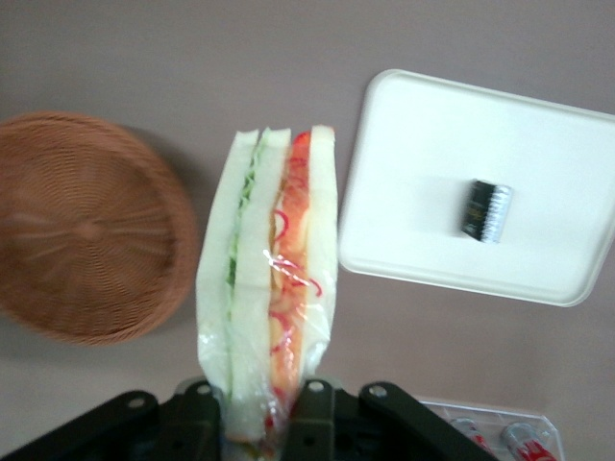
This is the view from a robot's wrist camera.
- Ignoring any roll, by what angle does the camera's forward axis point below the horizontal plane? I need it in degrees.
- ~75 deg
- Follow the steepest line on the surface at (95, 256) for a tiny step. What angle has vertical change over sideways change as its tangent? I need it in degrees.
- ~0 deg
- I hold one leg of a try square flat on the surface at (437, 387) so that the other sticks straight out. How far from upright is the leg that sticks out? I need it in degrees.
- ~0 deg
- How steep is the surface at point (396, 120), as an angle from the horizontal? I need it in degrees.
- ~0 deg
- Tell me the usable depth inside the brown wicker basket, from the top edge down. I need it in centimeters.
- ~4.5 cm
